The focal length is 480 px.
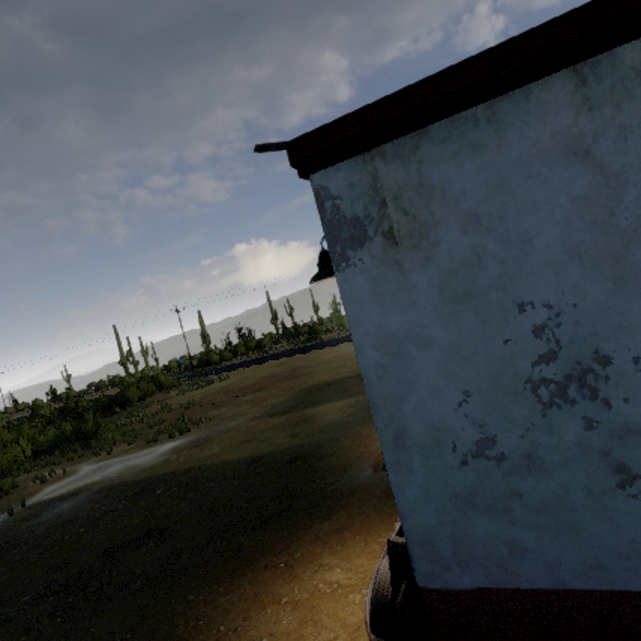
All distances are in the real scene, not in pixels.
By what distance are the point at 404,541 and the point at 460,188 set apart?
2.56 meters

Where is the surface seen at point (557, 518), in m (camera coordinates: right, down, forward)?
(1.54, 1.29, 3.19)

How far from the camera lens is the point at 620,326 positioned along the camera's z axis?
293cm

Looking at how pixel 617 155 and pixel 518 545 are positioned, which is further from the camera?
pixel 518 545

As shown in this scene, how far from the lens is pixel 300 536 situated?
7028mm

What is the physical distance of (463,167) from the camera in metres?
3.14

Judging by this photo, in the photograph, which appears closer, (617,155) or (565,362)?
(617,155)

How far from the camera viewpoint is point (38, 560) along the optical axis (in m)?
9.43

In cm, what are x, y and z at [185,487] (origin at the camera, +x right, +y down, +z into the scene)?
(-342, 421, 1184)

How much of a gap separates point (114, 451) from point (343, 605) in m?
18.6

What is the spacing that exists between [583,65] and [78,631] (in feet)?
26.2

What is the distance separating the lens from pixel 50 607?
7.07 m

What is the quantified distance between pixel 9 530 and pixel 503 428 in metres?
14.4

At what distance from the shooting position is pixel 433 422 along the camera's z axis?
11.2 ft

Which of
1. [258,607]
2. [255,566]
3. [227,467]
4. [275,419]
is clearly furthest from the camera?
[275,419]

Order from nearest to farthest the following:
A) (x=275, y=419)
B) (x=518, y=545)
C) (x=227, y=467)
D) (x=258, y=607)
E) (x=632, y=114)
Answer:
(x=632, y=114), (x=518, y=545), (x=258, y=607), (x=227, y=467), (x=275, y=419)

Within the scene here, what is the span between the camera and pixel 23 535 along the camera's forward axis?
11685 mm

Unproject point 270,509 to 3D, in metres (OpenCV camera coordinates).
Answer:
(-0.90, 3.42, 8.54)

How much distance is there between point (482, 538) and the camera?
3386mm

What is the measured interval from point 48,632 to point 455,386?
6.73 meters

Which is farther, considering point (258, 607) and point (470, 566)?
point (258, 607)

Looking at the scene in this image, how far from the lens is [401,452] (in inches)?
139

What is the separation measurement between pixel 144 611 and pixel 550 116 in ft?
22.9
